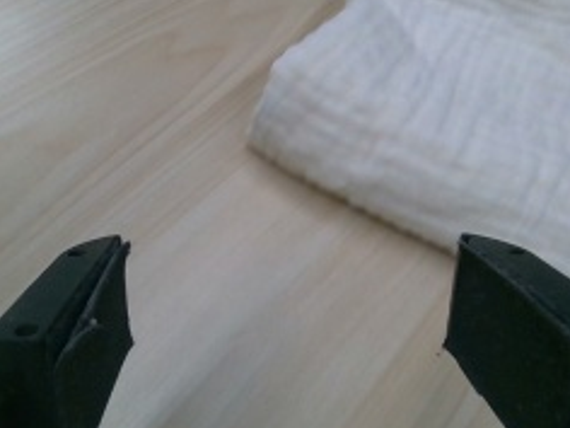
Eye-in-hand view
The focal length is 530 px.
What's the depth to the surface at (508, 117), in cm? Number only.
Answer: 20.5
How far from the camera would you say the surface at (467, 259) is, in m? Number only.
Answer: 0.099
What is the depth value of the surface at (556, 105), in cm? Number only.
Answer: 21.8
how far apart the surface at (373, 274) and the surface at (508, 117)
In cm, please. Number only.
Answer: 8.1
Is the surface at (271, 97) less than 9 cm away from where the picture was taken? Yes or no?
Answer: No.
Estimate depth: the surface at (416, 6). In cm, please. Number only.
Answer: 24.2
